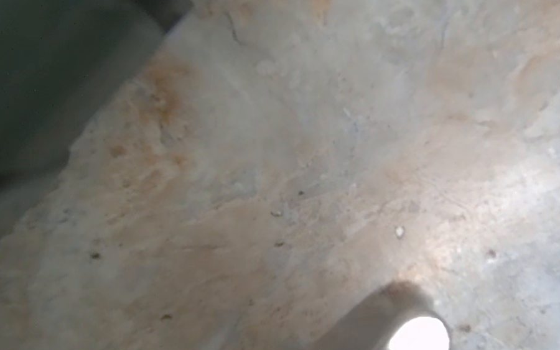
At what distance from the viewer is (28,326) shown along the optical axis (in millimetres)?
92

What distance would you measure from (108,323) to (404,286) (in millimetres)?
63

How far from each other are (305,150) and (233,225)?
20mm

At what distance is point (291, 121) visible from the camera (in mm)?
82

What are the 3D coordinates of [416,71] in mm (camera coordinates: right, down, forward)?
(27, -19, 80)

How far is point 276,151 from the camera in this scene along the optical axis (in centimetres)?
8.4

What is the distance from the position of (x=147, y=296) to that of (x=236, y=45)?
0.051m

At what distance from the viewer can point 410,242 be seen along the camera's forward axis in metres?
0.087

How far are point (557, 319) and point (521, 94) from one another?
52 millimetres

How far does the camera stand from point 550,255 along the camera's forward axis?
0.288ft

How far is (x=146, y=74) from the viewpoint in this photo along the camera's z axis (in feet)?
0.266

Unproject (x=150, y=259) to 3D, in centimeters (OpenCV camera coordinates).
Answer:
(-2.5, 1.6, 8.8)

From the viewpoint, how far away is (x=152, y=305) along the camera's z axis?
0.297 ft

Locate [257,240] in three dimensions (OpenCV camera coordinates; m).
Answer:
(-0.004, 0.013, 0.088)

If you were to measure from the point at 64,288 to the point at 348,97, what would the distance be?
66 millimetres

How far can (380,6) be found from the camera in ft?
0.254

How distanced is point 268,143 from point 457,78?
4.0 cm

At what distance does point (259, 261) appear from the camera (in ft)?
0.290
